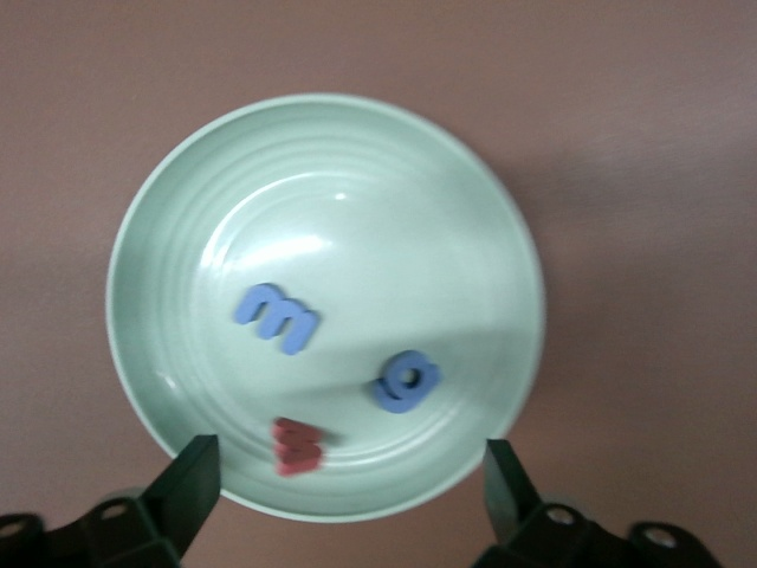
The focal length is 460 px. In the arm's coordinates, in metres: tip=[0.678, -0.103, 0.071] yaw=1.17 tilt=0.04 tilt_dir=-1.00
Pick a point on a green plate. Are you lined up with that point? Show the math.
Green plate: at (340, 200)
Spot straight below the gripper: (365, 392)
Gap right in the picture ~ -0.010 m
Gap up in the picture ~ 0.097 m
Picture right, in the arm's axes = (cos(yaw), sin(yaw)) = (cos(1.17), sin(1.17)) = (0.390, 0.921)
Picture up, in the arm's axes = (-sin(yaw), cos(yaw)) = (-0.921, 0.390)
Move = gap right * picture right + gap up * picture up = -0.010 * (0.390, 0.921) + 0.097 * (-0.921, 0.390) = (-0.093, 0.029) m
Target = tip + move = (0.678, -0.103) + (-0.093, 0.029) = (0.585, -0.074) m
Length of the move = sqrt((-0.093)**2 + 0.029**2) = 0.097 m
Lined up (within 0.02 m)? 0.097 >= 0.02, so no
